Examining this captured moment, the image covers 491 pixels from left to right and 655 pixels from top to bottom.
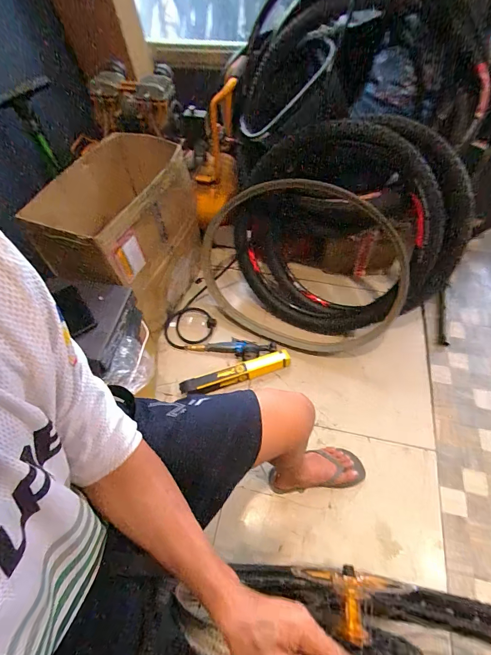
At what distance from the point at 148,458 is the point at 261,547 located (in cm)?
63.9

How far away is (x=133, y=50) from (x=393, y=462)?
5.313 feet

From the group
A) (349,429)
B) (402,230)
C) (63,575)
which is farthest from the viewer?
(402,230)

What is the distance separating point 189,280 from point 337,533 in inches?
38.74

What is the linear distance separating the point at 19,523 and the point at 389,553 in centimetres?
95.2

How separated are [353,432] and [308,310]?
45.0cm

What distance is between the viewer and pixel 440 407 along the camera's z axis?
105.6 cm

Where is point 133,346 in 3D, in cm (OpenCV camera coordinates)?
(-29.4, 5.0, 85.9)

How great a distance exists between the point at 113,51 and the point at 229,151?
1.535 feet

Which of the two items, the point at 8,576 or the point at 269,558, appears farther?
the point at 269,558

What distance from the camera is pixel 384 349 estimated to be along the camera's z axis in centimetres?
113.5

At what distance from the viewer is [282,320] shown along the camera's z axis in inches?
48.40

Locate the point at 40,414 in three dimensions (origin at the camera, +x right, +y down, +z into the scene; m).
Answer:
(-0.163, 0.069, 0.261)

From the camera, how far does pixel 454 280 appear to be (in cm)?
126.2

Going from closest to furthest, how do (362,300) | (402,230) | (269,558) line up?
(269,558)
(402,230)
(362,300)

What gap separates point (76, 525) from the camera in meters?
0.32

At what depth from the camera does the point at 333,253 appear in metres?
1.34

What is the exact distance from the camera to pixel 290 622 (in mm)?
333

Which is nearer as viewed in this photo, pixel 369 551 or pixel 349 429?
pixel 369 551

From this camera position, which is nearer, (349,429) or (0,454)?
(0,454)

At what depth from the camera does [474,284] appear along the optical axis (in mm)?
1273

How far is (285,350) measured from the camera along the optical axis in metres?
1.14

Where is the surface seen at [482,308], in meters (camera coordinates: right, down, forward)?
(0.906, -0.072, 1.257)
